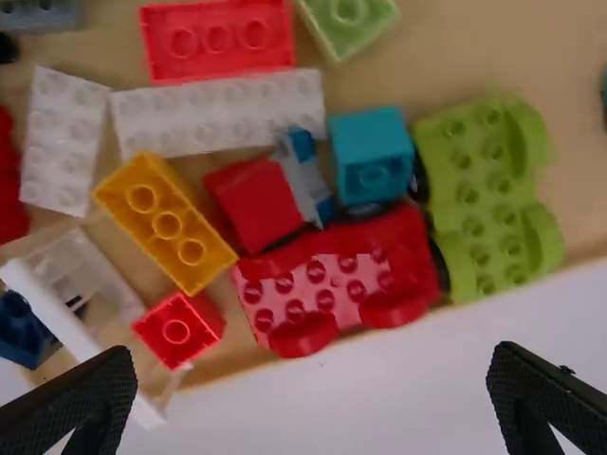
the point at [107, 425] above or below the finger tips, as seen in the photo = Below.
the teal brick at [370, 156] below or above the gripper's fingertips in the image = Above.
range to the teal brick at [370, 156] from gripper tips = 0.094 m.
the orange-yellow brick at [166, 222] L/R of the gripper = Left.
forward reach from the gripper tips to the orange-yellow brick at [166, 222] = 0.086 m.
